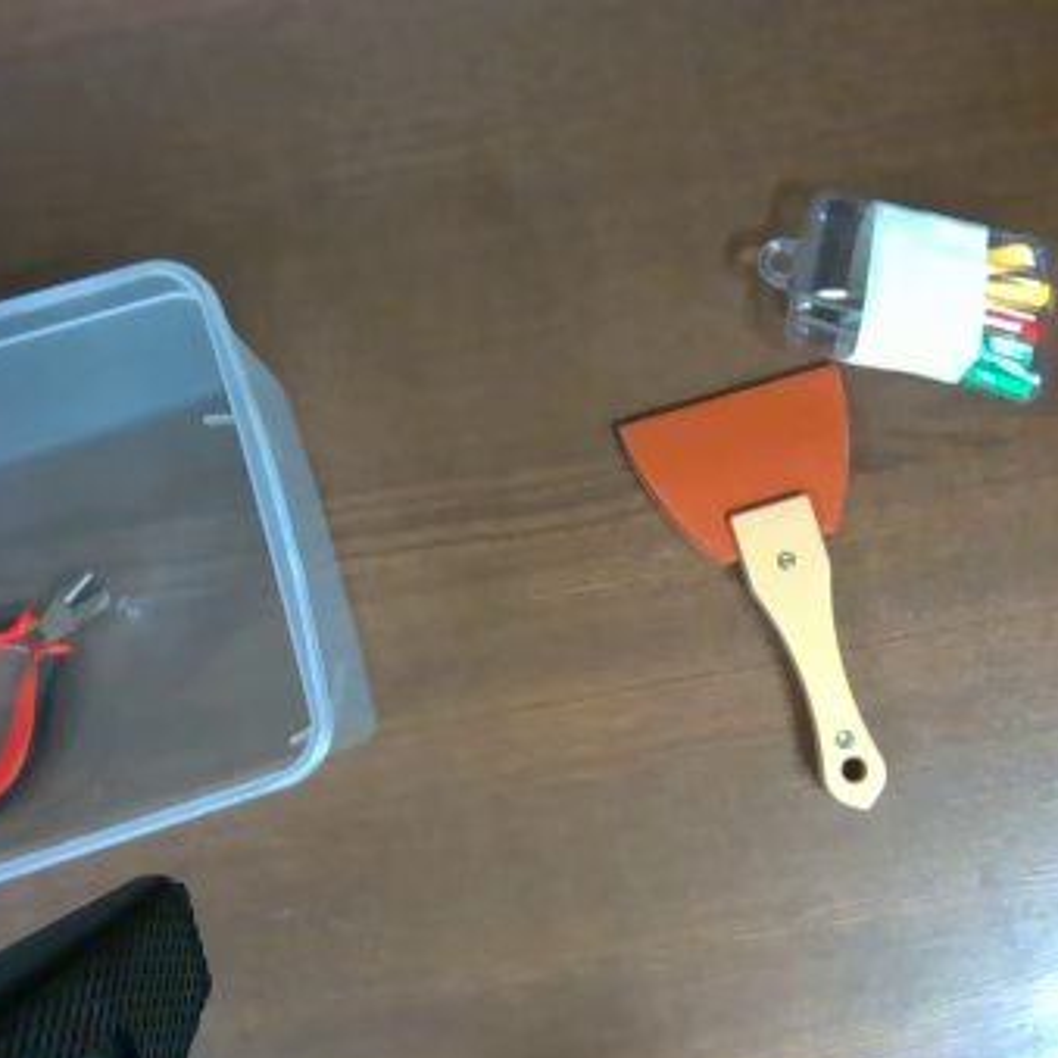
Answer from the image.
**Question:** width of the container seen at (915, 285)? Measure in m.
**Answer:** 0.07 metres

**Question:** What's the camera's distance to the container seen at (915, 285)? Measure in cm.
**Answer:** 42 centimetres

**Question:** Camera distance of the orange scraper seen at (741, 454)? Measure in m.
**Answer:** 0.43 metres

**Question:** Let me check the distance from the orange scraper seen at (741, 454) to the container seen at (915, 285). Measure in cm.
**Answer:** 10 centimetres

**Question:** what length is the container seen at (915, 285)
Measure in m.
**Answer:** 0.13 metres

